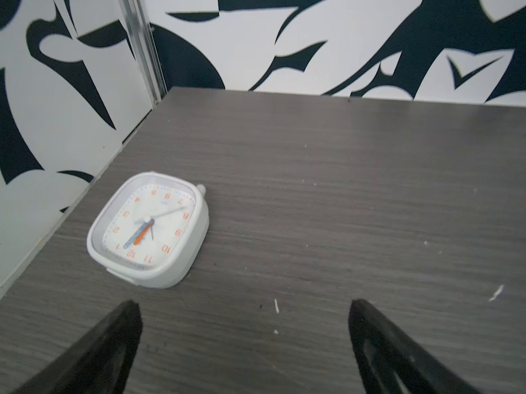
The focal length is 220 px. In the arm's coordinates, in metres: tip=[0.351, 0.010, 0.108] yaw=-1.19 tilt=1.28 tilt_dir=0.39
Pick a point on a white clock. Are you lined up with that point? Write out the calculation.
White clock: pixel (149, 227)
Spot straight below the gripper: (244, 365)
Gap right in the picture ~ -0.083 m
Gap up in the picture ~ 0.088 m
Picture right, in the arm's axes = (cos(yaw), sin(yaw)) = (cos(-1.19), sin(-1.19)) = (0.372, -0.928)
Picture up, in the arm's axes = (-sin(yaw), cos(yaw)) = (0.928, 0.372)
Move = gap right * picture right + gap up * picture up = -0.083 * (0.372, -0.928) + 0.088 * (0.928, 0.372) = (0.051, 0.110) m
Goal = tip + move = (0.351, 0.010) + (0.051, 0.110) = (0.402, 0.120) m
Length of the move = sqrt(0.051**2 + 0.110**2) = 0.121 m
Lined up (within 0.02 m)? 0.121 >= 0.02, so no
